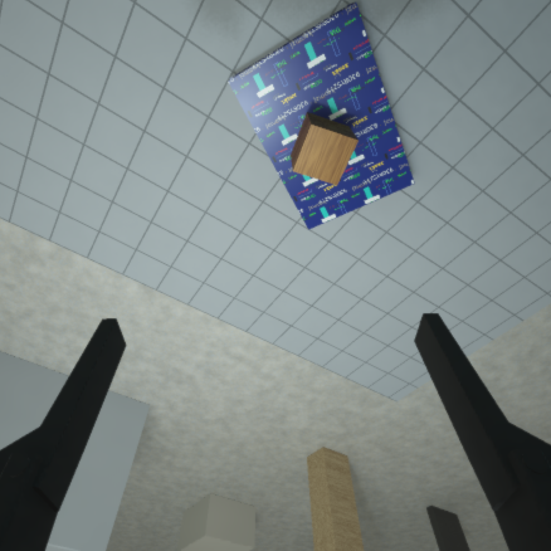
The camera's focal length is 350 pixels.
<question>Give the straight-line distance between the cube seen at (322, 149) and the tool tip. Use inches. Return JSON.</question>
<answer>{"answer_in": 10}</answer>
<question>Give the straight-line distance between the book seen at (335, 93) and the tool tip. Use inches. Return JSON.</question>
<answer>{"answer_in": 12}</answer>
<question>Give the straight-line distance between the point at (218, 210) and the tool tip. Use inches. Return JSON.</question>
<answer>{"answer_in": 13}</answer>
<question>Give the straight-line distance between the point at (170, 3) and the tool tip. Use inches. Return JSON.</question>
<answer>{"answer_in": 13}</answer>
